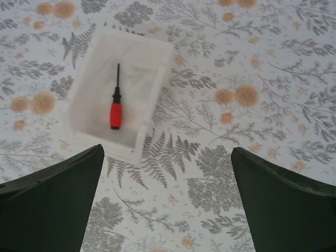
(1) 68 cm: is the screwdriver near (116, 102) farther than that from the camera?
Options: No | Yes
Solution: No
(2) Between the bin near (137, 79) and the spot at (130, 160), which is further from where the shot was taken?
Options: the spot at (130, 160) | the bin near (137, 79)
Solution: the bin near (137, 79)
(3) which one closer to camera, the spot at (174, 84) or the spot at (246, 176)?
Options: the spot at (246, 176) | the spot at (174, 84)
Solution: the spot at (246, 176)
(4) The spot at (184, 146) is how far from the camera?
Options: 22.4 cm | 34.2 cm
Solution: 34.2 cm
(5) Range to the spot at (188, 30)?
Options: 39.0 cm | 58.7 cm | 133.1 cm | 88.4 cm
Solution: 39.0 cm
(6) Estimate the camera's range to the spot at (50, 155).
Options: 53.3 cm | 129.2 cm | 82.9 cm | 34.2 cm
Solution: 34.2 cm
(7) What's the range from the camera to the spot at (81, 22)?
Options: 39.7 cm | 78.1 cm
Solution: 39.7 cm
